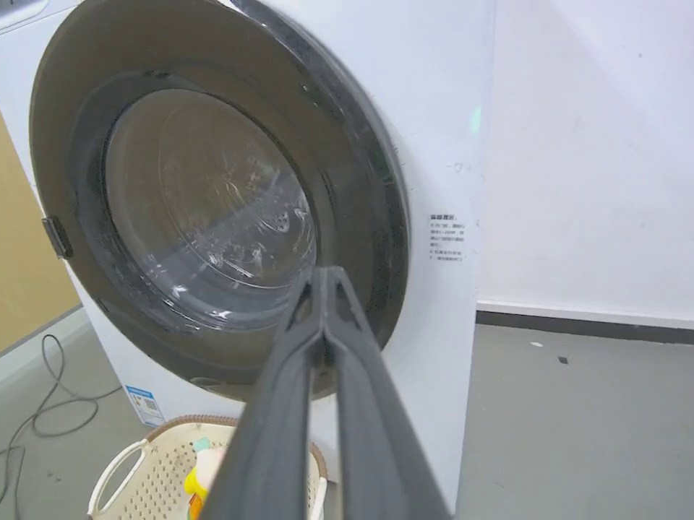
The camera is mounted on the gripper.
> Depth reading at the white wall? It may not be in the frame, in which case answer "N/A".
706 mm, roughly.
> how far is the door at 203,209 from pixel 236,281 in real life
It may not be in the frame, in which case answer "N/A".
About 111 mm, straight-line.
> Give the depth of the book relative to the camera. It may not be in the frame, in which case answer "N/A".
N/A
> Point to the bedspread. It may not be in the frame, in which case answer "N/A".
N/A
